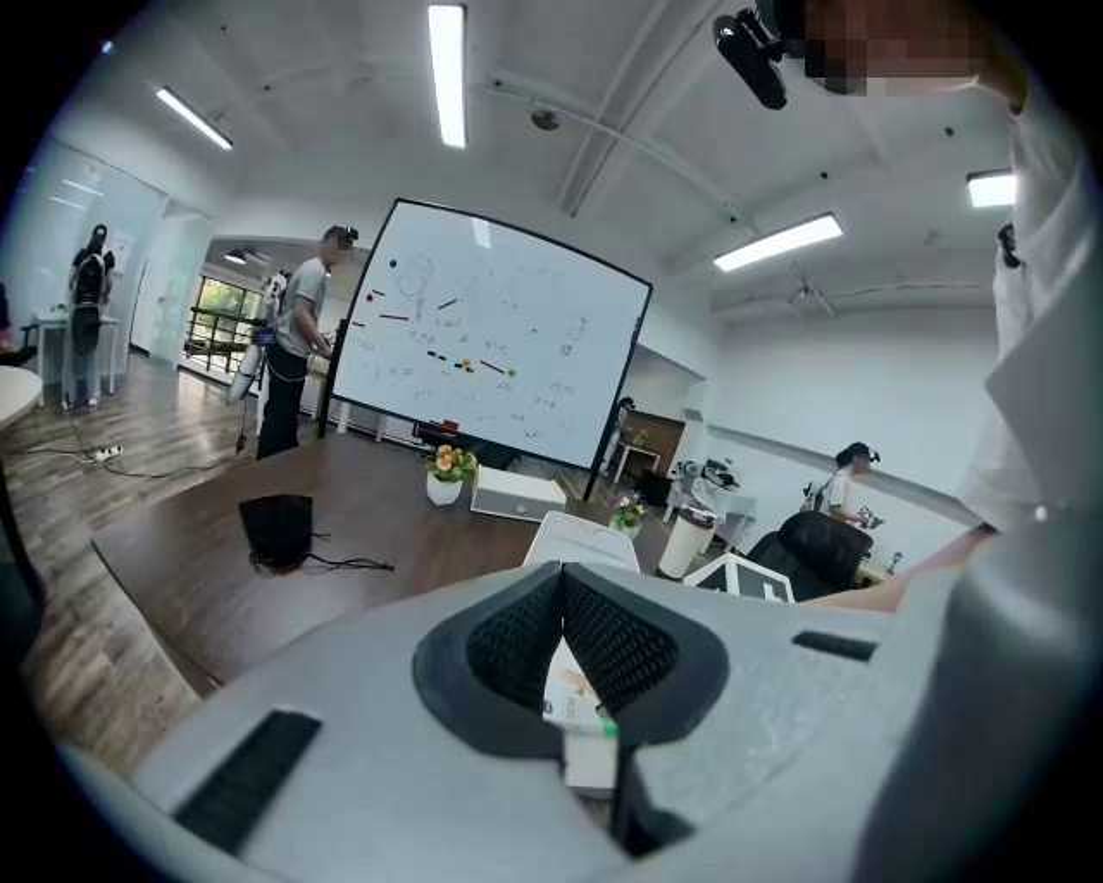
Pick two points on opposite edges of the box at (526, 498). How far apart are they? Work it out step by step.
Actual size ≈ 23.6 cm
Edge pixels: (475, 488), (564, 506)
Size in the image = √((564 - 475)² + (506 - 488)²) = 91 px
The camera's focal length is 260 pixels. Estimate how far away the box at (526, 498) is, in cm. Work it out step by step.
Distance from the camera = focal length × actual size / size in the image = 260 × 23.6 / 91 = 67.4 cm
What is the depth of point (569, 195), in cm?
237.9
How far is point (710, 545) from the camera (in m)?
2.764
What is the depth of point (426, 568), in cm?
38.3
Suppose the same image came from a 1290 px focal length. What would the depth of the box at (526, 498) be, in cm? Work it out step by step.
Distance from the camera = focal length × actual size / size in the image = 1290 × 23.6 / 91 = 334.5 cm
